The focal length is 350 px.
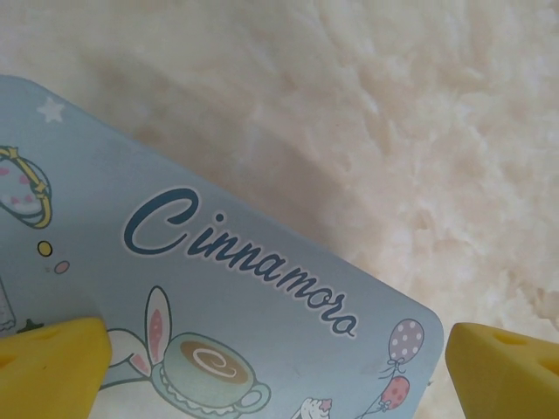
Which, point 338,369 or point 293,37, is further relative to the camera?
point 293,37

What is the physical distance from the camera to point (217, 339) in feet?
0.359

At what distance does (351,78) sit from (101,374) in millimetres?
184

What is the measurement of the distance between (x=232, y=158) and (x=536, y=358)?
5.60 inches

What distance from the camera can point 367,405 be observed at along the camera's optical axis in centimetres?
13.2

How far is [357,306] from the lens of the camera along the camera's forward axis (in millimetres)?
123

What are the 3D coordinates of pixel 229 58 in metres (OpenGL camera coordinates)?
(-0.022, 0.078, -0.173)

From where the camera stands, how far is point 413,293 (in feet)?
0.727

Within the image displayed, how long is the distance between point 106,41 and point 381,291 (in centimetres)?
15.8

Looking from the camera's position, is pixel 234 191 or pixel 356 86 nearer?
pixel 234 191

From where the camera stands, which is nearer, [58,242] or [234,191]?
[58,242]

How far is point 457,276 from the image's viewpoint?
0.766 ft

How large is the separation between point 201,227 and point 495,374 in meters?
0.083

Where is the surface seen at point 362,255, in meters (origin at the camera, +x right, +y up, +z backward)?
(0.053, -0.026, -0.206)

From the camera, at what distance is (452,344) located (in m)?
0.093

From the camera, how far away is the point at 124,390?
0.323 ft

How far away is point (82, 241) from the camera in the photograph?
9.3 centimetres
